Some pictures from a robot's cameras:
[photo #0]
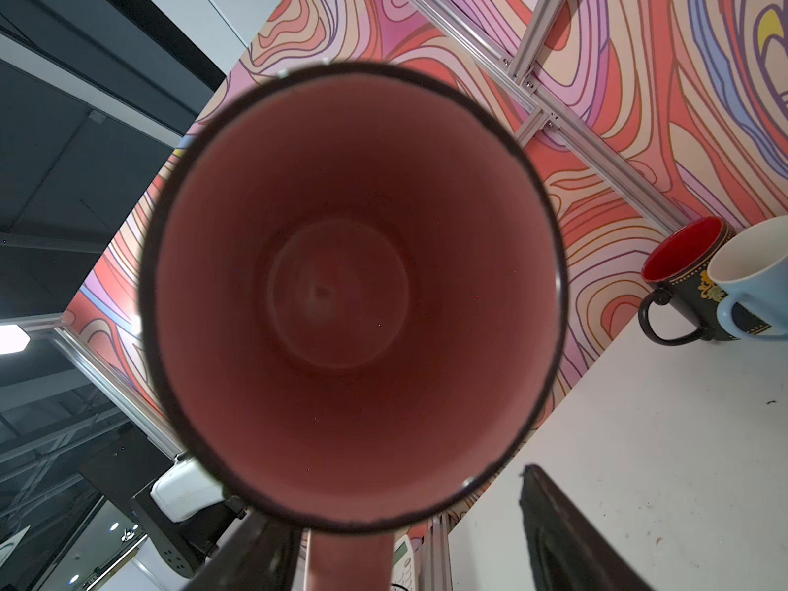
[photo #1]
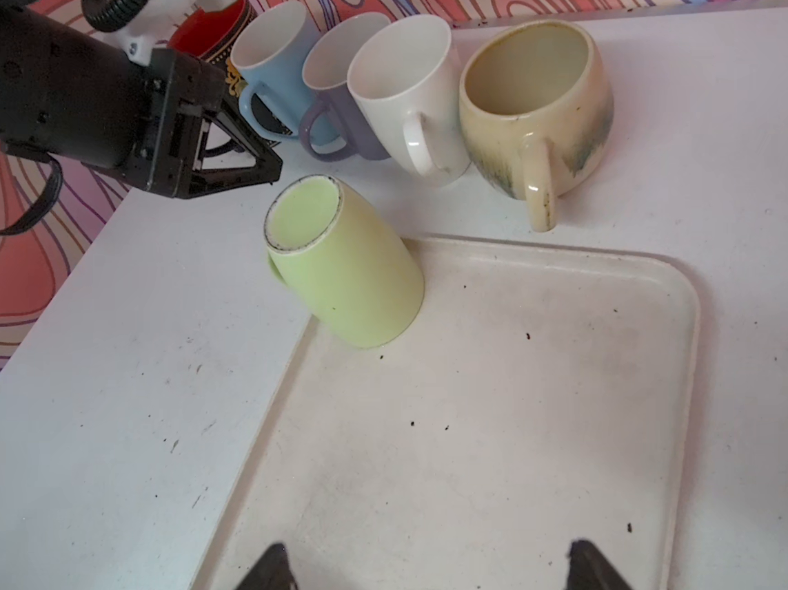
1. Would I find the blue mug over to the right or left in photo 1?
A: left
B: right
A
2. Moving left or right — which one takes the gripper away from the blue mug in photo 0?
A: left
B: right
A
